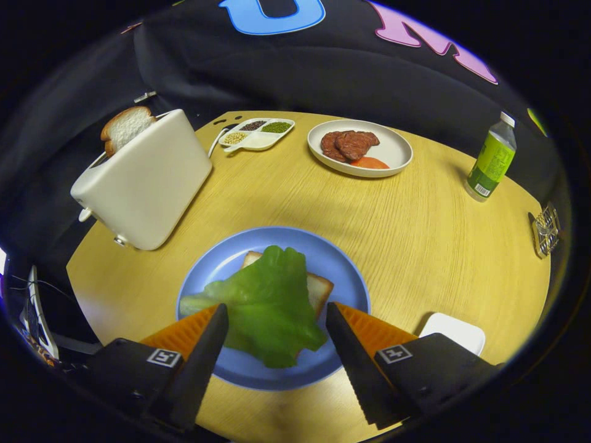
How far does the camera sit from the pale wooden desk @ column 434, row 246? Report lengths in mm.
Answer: 221 mm
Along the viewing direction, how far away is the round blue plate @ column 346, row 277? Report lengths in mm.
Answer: 196 mm
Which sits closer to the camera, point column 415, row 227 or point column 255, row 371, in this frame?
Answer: point column 255, row 371
